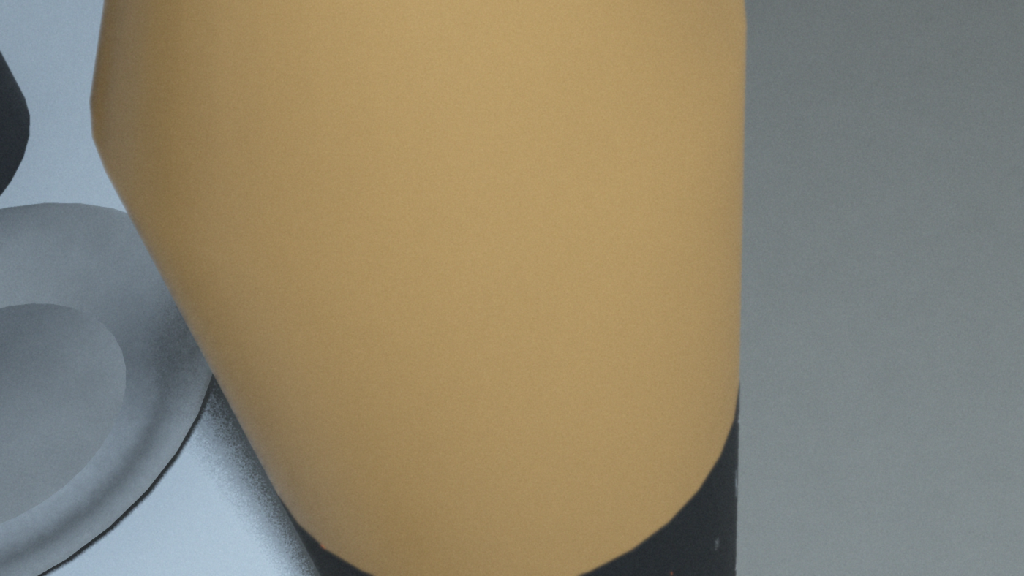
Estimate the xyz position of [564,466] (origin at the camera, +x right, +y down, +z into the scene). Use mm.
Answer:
(7, 25, 168)

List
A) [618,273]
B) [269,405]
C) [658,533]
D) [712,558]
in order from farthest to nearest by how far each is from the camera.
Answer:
[712,558], [658,533], [269,405], [618,273]

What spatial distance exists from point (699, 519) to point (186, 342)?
26.1 centimetres

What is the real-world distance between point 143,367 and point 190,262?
299 mm

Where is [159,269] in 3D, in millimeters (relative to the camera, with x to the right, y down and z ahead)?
(-47, -2, 161)

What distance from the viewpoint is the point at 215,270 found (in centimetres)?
14.2

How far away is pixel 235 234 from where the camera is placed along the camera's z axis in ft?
0.45

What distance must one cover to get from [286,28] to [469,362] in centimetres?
4.6

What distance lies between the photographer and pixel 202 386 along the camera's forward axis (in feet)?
1.32

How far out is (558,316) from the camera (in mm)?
144

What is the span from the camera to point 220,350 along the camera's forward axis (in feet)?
0.53

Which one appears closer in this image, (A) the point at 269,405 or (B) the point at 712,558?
(A) the point at 269,405

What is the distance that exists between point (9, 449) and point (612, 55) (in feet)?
1.14

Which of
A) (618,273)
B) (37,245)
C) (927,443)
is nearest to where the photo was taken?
(618,273)

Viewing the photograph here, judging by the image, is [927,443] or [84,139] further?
[927,443]

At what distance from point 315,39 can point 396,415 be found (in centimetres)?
5.2

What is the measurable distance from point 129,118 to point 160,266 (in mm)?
23

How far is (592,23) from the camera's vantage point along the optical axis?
0.13 m

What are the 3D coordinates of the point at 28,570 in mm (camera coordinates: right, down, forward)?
(-146, 86, 365)

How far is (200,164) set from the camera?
0.14 m

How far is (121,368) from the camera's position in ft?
1.42

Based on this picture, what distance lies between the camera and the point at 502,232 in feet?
0.43
